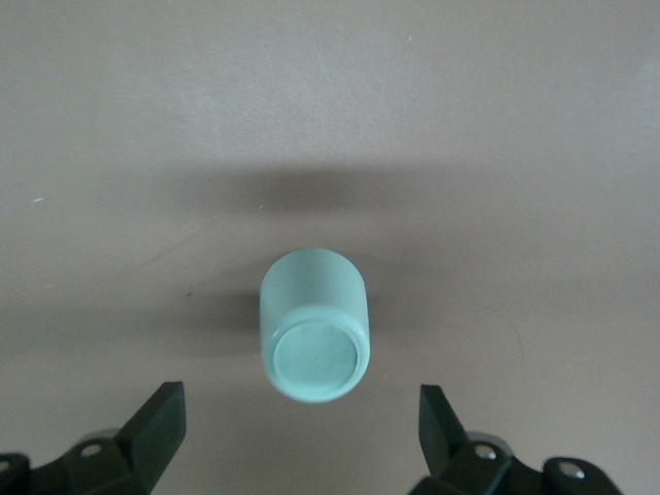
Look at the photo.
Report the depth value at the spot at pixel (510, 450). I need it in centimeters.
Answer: I'd estimate 32.6cm.
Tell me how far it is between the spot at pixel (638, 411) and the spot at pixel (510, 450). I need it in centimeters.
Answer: About 11.0cm.
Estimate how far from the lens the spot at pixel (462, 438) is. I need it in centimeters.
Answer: It's roughly 11.5cm from the lens.
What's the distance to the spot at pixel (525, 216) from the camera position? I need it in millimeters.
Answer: Maybe 277mm.
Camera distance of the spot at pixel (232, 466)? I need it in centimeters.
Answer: About 31.1cm from the camera.
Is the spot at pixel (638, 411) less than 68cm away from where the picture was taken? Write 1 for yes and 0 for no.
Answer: 1
